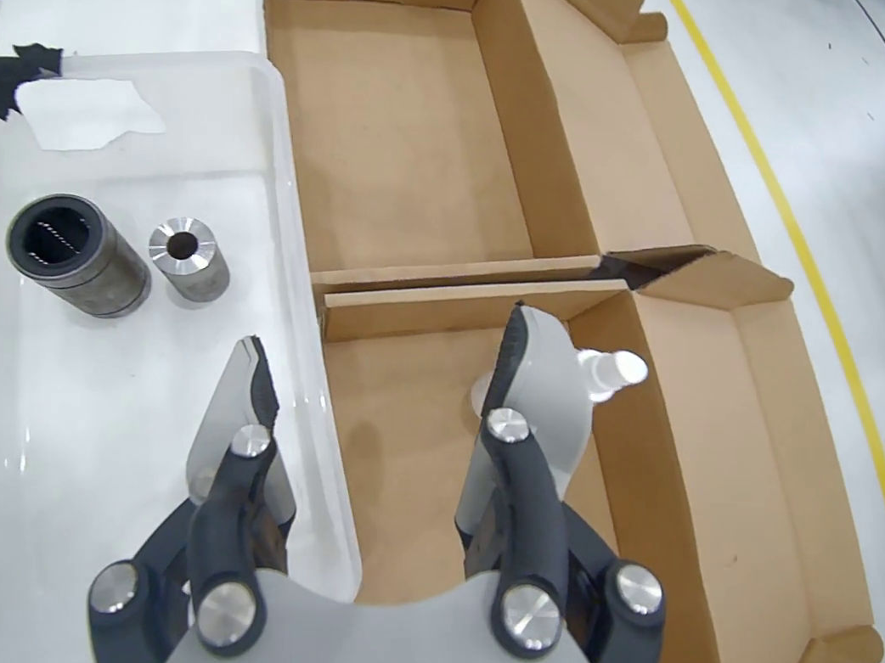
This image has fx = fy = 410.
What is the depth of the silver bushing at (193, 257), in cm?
23.5
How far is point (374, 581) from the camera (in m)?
0.260
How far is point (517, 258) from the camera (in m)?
0.340
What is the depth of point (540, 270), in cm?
26.6
